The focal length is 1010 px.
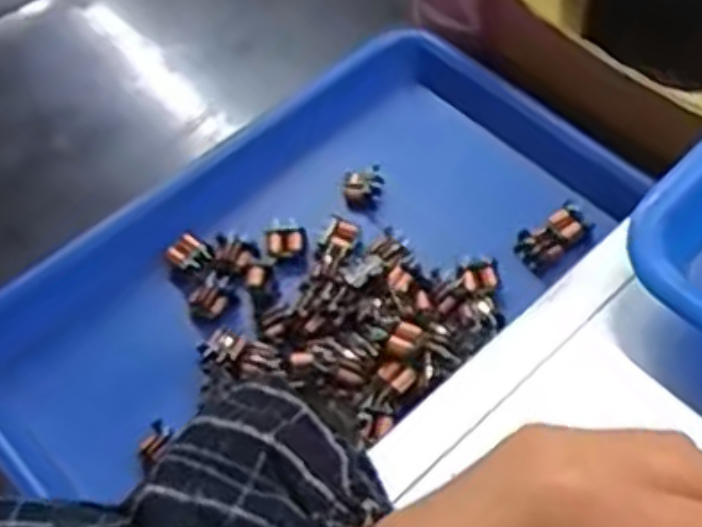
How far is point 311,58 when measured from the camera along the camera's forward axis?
2.157 feet

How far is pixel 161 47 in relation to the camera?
0.654 metres

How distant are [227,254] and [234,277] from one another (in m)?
0.013

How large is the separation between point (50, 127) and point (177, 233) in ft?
0.417

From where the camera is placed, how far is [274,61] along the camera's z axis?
65.5 centimetres

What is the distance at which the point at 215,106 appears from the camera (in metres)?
0.625

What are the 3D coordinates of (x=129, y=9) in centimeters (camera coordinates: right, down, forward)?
(-14.9, -17.2, 67.7)

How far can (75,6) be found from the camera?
2.267 ft

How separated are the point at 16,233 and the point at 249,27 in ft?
0.672

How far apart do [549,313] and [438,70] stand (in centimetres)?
27.5

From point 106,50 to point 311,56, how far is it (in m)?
0.132

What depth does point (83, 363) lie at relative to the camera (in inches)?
20.54

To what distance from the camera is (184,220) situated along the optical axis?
1.805 ft

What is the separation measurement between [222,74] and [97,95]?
0.257ft

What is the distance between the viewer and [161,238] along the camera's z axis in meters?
0.538

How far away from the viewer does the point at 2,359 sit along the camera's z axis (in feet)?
1.664

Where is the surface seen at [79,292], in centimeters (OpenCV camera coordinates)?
(-13.8, 1.4, 52.2)

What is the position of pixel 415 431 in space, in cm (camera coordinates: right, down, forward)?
(2.1, 5.4, 32.8)
